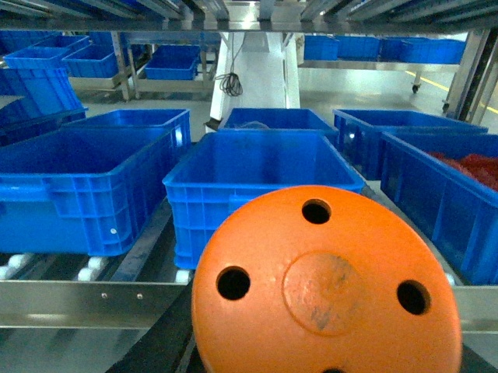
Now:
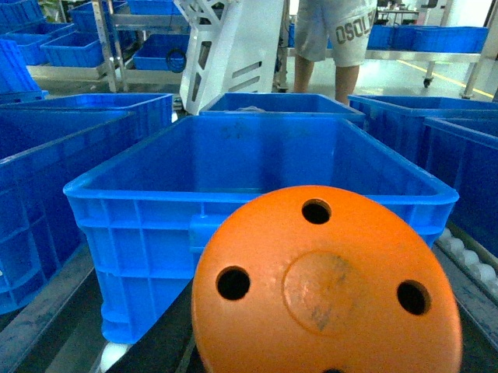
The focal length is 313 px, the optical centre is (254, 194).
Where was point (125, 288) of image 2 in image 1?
[191, 236]
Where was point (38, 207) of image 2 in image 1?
[129, 195]
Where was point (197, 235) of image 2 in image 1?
[232, 205]
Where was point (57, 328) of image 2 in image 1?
[149, 262]
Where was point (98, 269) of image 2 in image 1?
[176, 225]
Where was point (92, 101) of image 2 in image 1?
[124, 115]
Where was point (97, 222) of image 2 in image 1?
[180, 199]
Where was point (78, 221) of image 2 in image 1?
[169, 199]
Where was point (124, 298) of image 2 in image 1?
[190, 241]
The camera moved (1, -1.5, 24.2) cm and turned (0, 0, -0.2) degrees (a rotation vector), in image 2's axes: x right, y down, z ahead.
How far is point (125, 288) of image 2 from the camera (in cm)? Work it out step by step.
Same point in image 1: (191, 236)
Lens distortion: small
Corrected for the turn = (191, 236) rotated by (0, 0, 0.2) degrees = (191, 236)
Parallax in x = 191 - 125 = 66 px
Pixels from centre = 191 - 254 = -63 px
Depth = (focal length * move right - pixels from centre * move ahead) / parallax = (313 * 1 - (-63) * 24.2) / 66 = (313 - (-1524.6)) / 66 = 1837.6 / 66 = 27.8 cm
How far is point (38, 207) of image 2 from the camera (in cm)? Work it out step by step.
Same point in image 1: (129, 195)
Lens distortion: small
Corrected for the turn = (129, 195) rotated by (0, 0, 0.2) degrees = (129, 195)
Parallax in x = 129 - 38 = 91 px
Pixels from centre = 129 - 254 = -125 px
Depth = (focal length * move right - pixels from centre * move ahead) / parallax = (313 * 1 - (-125) * 24.2) / 91 = (313 - (-3025)) / 91 = 3338 / 91 = 36.7 cm
